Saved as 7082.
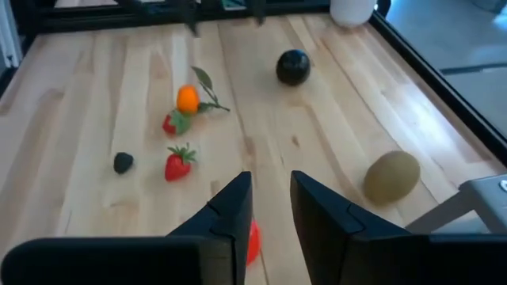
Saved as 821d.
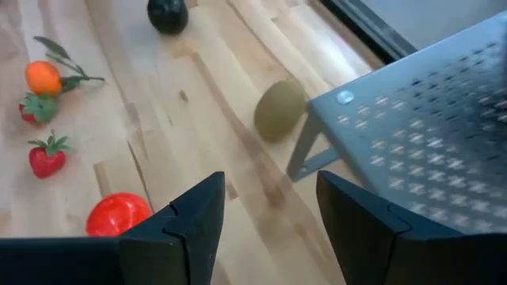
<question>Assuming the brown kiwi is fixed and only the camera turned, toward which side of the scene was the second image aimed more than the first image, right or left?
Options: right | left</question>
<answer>right</answer>
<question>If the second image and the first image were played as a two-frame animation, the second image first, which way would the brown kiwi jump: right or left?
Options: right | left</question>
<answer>right</answer>
